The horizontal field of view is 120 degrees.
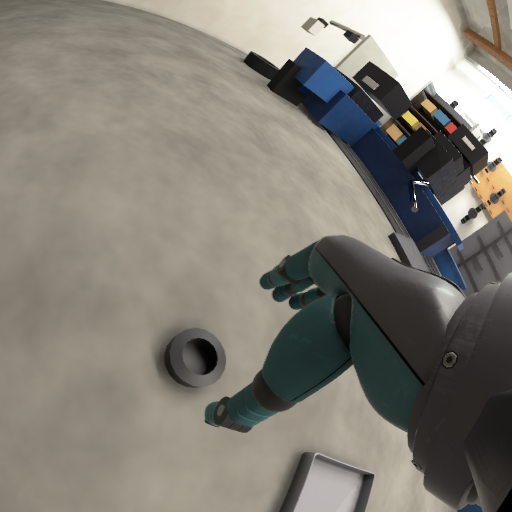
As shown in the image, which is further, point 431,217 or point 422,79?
point 422,79

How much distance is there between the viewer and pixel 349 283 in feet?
0.27

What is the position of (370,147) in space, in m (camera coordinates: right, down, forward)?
(1.135, -1.075, 2.080)

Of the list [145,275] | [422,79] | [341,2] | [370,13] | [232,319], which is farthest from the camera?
[422,79]

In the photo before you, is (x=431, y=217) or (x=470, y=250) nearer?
(x=431, y=217)

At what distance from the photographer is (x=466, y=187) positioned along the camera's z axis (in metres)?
3.33

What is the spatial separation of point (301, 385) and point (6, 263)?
1.350 feet

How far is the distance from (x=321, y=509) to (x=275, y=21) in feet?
13.37

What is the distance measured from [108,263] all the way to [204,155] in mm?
435

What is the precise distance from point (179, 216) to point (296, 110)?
1.81 metres

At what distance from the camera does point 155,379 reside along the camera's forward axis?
0.976 ft

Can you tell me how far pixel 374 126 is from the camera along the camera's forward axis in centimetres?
203.0

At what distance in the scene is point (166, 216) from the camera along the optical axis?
0.46m

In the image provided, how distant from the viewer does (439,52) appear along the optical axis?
105.70 inches

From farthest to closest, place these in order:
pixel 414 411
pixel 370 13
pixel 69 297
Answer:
pixel 370 13
pixel 69 297
pixel 414 411

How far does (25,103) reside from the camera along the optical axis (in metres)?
0.33

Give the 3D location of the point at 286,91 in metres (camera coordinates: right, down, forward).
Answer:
(0.259, -1.398, 1.746)

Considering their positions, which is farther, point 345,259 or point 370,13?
point 370,13

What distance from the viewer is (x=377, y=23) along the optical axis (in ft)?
7.39

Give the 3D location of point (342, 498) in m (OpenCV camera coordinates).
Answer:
(0.186, 0.523, 0.317)

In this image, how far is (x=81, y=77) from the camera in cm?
49.9

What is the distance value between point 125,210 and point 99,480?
0.44 m

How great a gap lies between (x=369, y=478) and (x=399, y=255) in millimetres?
1244
